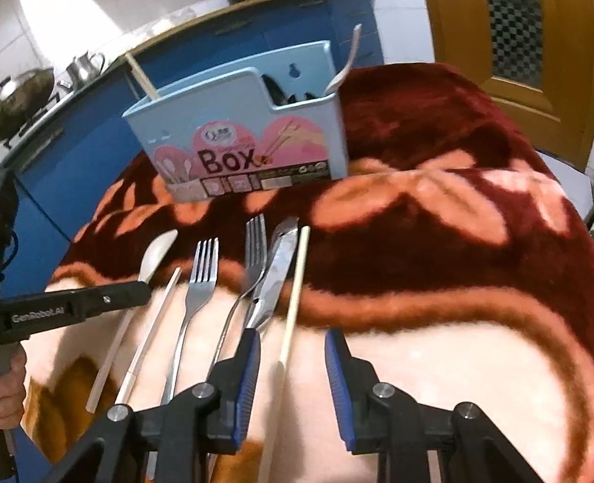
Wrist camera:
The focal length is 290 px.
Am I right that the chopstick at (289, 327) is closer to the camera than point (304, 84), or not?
Yes.

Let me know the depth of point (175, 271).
209 mm.

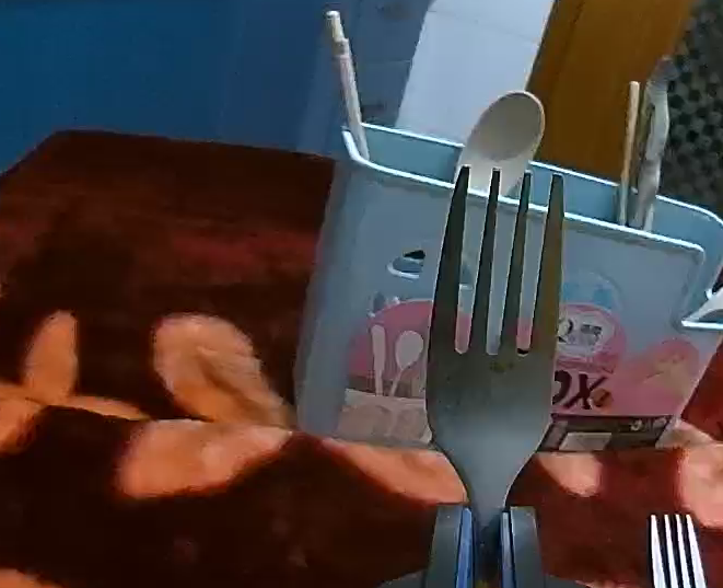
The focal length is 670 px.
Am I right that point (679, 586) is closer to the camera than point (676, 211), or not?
Yes.

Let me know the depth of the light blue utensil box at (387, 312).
247 mm.

